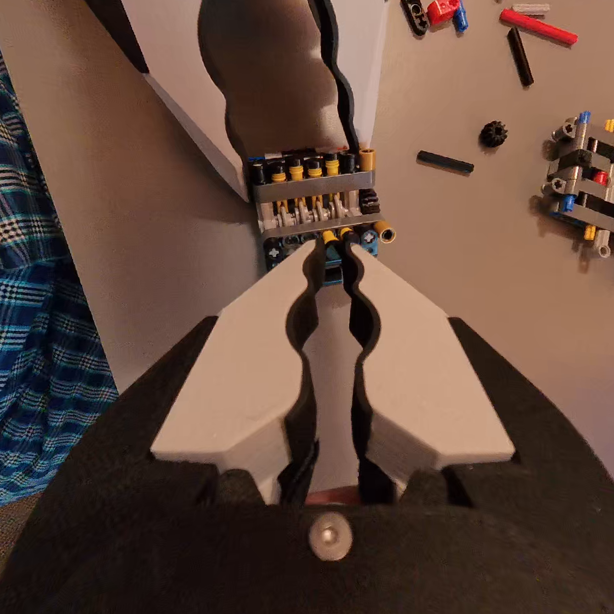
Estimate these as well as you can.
Input: Point (97, 121) and point (504, 313): how much farther off is the second one? Answer in centimetres.
Output: 3.1
Input: How far into the scene is point (359, 377), counting from the camera? Answer in centimetres.
Output: 7.9
Input: Give me the range from the camera to point (280, 104). Answer in centimetres.
Output: 17.7
Input: What's the distance to point (353, 317) from the camera position? Answer in centimetres.
Output: 11.0
Input: What is the Euclidean distance between point (484, 280) and point (97, 121)? Answer in centimetres.
Output: 20.6
Input: How far does point (484, 280) lie from the point of view of this shot? Answer in centimetres.
Output: 19.6
